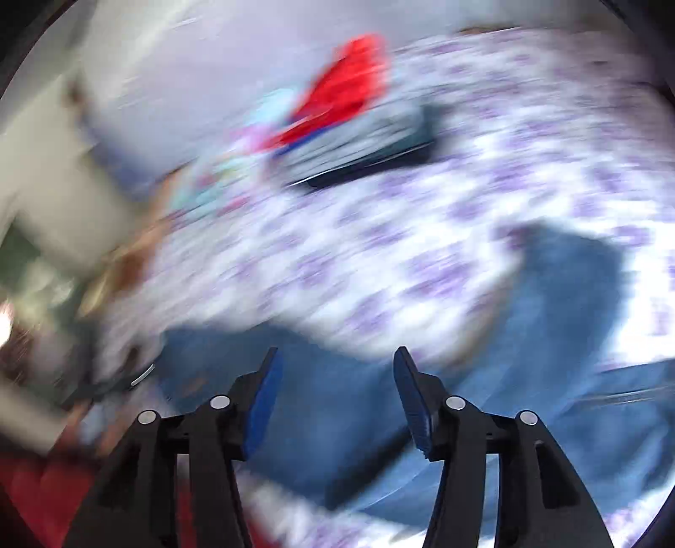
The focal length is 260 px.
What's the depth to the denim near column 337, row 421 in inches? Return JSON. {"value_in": 7.7}
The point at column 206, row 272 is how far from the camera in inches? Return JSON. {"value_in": 17.8}
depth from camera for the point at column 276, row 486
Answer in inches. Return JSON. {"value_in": 7.7}
